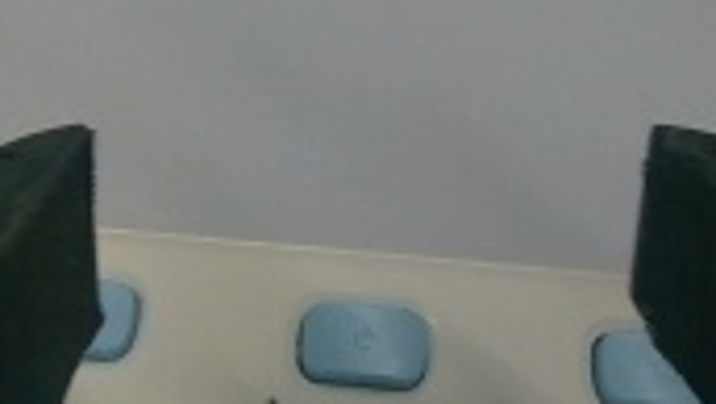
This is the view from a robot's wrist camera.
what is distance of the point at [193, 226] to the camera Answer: 17.4 centimeters
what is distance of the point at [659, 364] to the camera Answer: 13.3 centimeters
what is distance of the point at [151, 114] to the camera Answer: 18.6 centimeters
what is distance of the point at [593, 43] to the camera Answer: 20.4 centimeters
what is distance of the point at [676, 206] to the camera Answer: 9.3 centimeters
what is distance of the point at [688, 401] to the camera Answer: 13.1 centimeters
